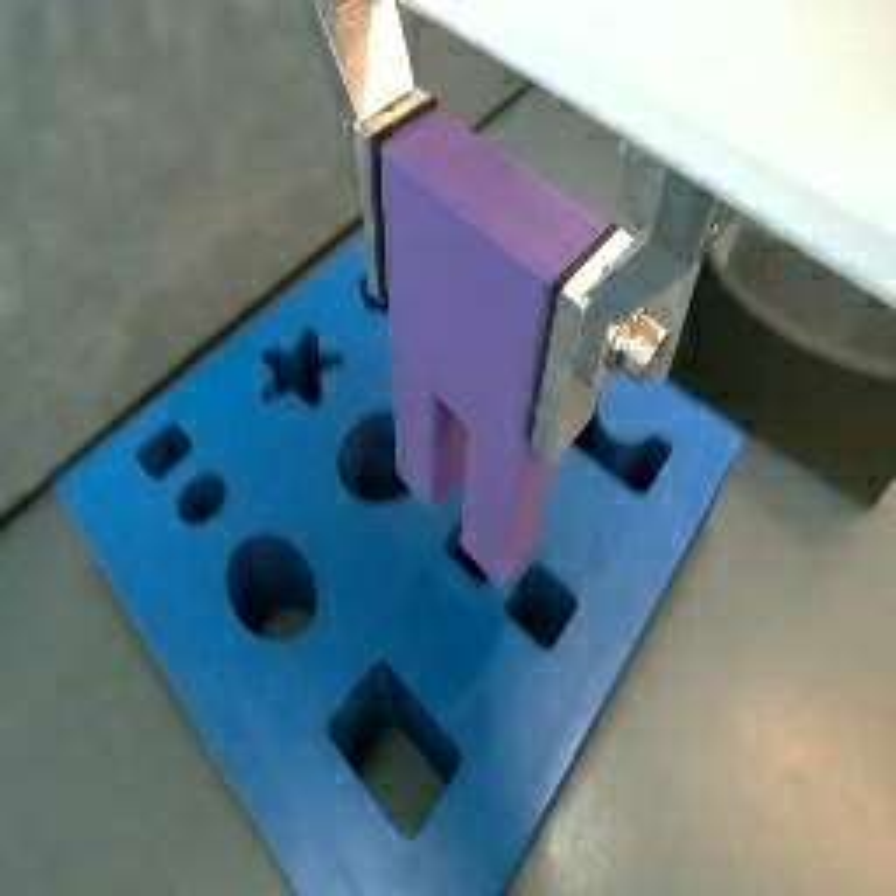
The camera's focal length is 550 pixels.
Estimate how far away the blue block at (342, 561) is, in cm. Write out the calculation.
Real size ≈ 24.2 cm
Endpoints: (109, 438), (604, 701)
Size in pixels = √((604 − 109)² + (701 − 438)²) = 561 px
Distance = focal length × real size ÷ size in pixels = 550 × 24.2 ÷ 561 = 23.7 cm
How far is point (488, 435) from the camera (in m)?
0.156
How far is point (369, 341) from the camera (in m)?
0.297
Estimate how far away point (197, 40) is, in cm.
36.9
